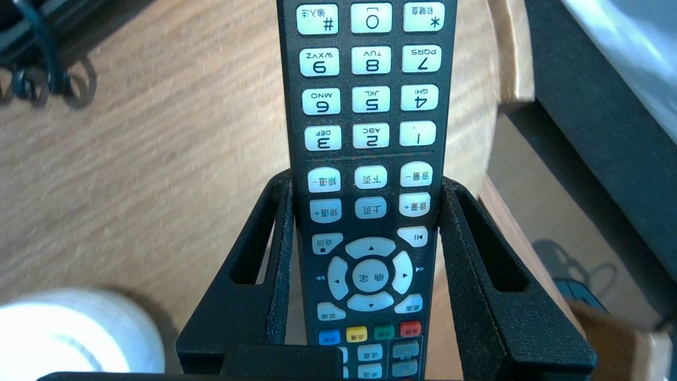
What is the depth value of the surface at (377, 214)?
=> ~99 mm
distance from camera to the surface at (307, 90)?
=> ~87 mm
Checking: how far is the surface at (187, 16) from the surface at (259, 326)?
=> ~203 mm
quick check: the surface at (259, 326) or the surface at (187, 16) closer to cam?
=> the surface at (259, 326)
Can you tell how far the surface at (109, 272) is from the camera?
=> ~202 mm
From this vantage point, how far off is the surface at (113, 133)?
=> ~199 mm
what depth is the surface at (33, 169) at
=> ~196 mm
